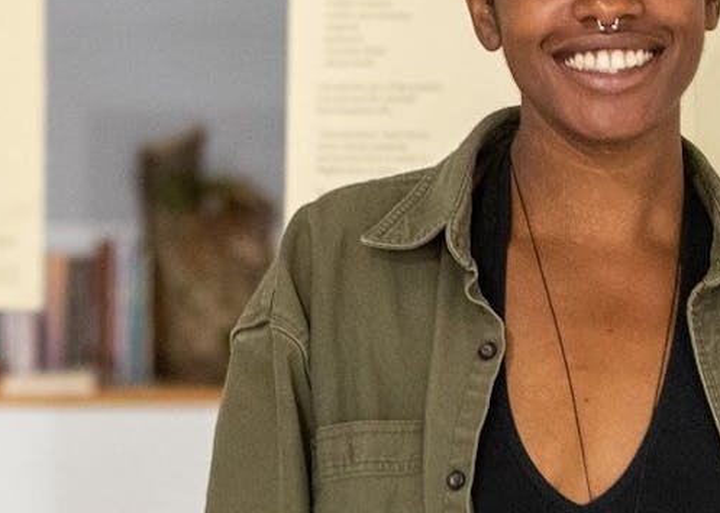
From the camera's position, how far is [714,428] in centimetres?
158

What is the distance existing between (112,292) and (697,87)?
12.8 feet

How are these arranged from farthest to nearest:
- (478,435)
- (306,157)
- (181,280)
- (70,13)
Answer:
(70,13) > (181,280) > (306,157) > (478,435)

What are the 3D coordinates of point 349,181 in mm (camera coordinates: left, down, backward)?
(12, -92, -2279)

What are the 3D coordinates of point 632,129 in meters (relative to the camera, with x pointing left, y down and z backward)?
(-0.24, -0.11, -1.62)

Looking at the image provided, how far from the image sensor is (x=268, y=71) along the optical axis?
6798 mm

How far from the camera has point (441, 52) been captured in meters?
2.26

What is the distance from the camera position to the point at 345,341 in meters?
1.63

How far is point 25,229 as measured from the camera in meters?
2.44

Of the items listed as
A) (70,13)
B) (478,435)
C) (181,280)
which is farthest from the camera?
(70,13)

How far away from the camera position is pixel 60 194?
669 cm

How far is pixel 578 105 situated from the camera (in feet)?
5.27

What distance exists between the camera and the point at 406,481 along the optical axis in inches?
62.3

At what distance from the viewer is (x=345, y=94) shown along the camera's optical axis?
7.43 ft

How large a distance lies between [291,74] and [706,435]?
859 mm

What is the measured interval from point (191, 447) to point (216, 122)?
333 centimetres

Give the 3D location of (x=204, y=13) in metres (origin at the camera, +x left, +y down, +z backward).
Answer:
(0.57, -0.89, -6.80)

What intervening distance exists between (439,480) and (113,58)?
538 cm

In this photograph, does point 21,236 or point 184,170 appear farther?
point 184,170

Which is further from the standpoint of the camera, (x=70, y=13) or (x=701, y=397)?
(x=70, y=13)

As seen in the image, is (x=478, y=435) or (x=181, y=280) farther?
(x=181, y=280)

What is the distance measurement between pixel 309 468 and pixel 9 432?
1.98m

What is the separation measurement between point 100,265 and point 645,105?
4.44 metres
